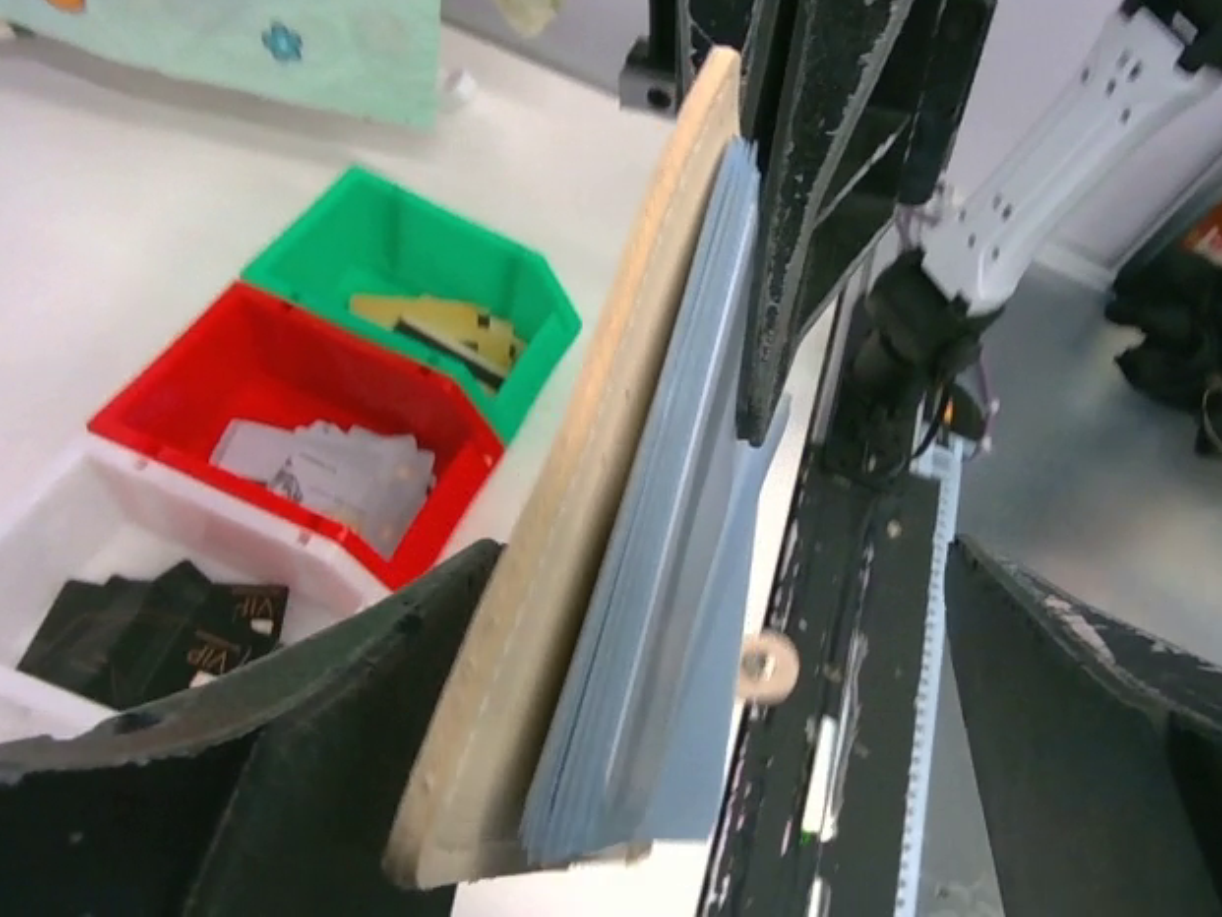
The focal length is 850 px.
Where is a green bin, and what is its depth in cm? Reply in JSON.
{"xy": [372, 243], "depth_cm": 59.8}
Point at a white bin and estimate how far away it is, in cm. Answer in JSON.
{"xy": [119, 518], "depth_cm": 47.2}
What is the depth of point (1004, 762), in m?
0.11
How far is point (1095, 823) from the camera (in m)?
0.09
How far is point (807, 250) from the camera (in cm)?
15.3
